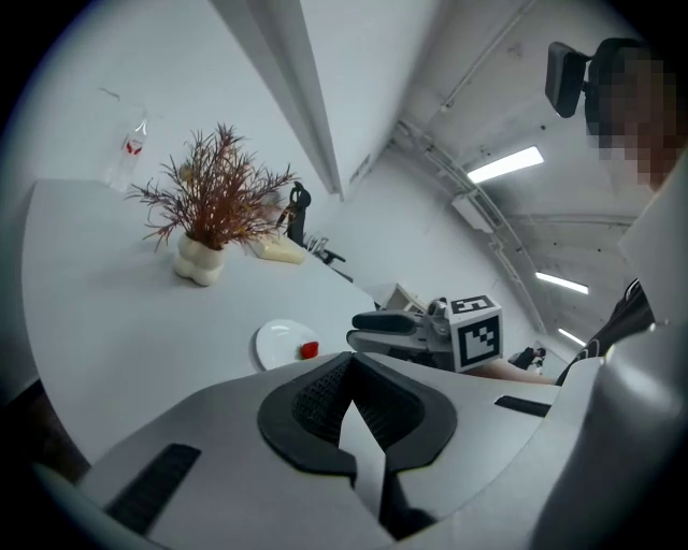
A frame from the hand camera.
The estimated depth of the spot at [378, 149] from the camera is two hundred forty-one centimetres.
The depth of the lumpy cream vase at pixel [200, 262] is twenty-two centimetres.
In camera coordinates, the spot at [288, 235] has a depth of one hundred three centimetres.
In the comparison between the spot at [349, 186] and the spot at [428, 372], the closer to the camera is the spot at [428, 372].
The estimated depth of the spot at [359, 247] from the camera is three hundred thirty centimetres.
Checking the spot at [305, 200] against the spot at [426, 194], the one with less depth is the spot at [305, 200].
A straight line from the lumpy cream vase at pixel [200, 262] to the spot at [305, 200] would be one hundred thirteen centimetres long.
